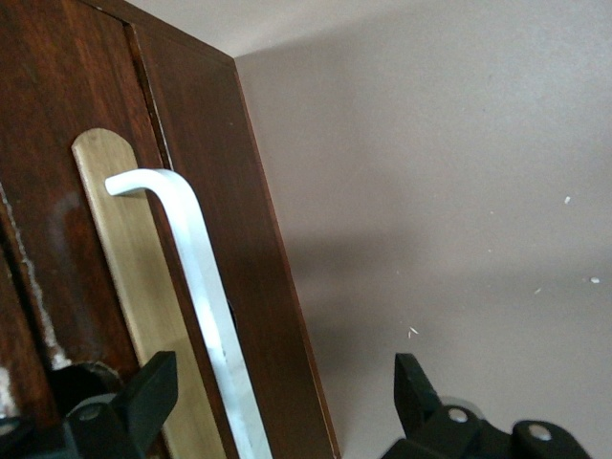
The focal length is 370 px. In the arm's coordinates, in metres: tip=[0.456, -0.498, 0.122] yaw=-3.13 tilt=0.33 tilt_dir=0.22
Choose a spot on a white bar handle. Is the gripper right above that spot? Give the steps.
White bar handle: at (207, 286)
Going straight down, the gripper lands at: (350, 287)
Offset right in the picture ≈ -0.023 m
Offset up in the picture ≈ 0.044 m
Picture right, in the arm's axes = (cos(yaw), sin(yaw)) = (cos(-3.13), sin(-3.13)) = (-1.000, -0.012)
Picture up, in the arm's axes = (-sin(yaw), cos(yaw)) = (0.012, -1.000)
Move = offset right * picture right + offset up * picture up = -0.023 * (-1.000, -0.012) + 0.044 * (0.012, -1.000) = (0.024, -0.044) m
New position = tip + move = (0.456, -0.498) + (0.024, -0.044) = (0.480, -0.542) m
Length of the move = sqrt(0.024^2 + (-0.044)^2) = 0.050 m
Lined up (within 0.02 m)? 0.050 >= 0.02, so no
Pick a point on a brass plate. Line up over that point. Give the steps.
Brass plate: at (115, 250)
Going straight down, the gripper lands at: (350, 287)
Offset right in the picture ≈ -0.062 m
Offset up in the picture ≈ 0.058 m
Picture right, in the arm's axes = (cos(yaw), sin(yaw)) = (cos(-3.13), sin(-3.13)) = (-1.000, -0.012)
Picture up, in the arm's axes = (-sin(yaw), cos(yaw)) = (0.012, -1.000)
Move = offset right * picture right + offset up * picture up = -0.062 * (-1.000, -0.012) + 0.058 * (0.012, -1.000) = (0.063, -0.057) m
New position = tip + move = (0.456, -0.498) + (0.063, -0.057) = (0.519, -0.555) m
Length of the move = sqrt(0.063^2 + (-0.057)^2) = 0.085 m
Lined up to begin with (within 0.02 m)? 0.085 >= 0.02, so no
